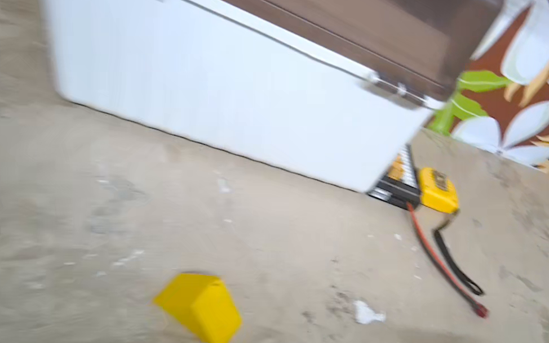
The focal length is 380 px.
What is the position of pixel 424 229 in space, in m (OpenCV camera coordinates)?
(0.178, 0.065, 0.424)

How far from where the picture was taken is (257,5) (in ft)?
0.95

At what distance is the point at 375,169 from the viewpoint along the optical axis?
1.281 feet

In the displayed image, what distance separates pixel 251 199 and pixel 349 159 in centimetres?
10.5

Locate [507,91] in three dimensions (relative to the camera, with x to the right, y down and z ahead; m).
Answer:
(0.384, -0.122, 0.599)

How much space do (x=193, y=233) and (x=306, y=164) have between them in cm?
13.5

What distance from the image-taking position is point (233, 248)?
318 mm

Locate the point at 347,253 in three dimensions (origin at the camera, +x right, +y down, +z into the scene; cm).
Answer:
(7.2, 7.5, 35.7)

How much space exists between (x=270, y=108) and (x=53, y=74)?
7.78 inches

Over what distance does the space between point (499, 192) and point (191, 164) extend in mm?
467

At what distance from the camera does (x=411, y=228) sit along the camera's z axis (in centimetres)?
41.9

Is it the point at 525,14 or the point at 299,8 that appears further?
the point at 525,14

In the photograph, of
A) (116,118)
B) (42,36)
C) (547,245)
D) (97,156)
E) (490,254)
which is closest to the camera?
(97,156)

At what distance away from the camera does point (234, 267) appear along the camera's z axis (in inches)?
12.03

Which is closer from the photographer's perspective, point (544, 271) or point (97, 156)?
point (97, 156)

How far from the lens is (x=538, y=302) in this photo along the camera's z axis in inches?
16.18

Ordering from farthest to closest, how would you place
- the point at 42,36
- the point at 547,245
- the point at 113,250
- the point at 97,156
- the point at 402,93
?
the point at 547,245, the point at 42,36, the point at 97,156, the point at 402,93, the point at 113,250

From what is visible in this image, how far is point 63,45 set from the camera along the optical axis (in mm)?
322

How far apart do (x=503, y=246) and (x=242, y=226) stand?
35.5cm

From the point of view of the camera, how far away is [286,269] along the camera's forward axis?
12.64 inches

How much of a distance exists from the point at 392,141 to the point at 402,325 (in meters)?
0.16

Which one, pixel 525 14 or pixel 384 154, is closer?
pixel 384 154

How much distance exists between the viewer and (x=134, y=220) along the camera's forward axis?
30.5cm
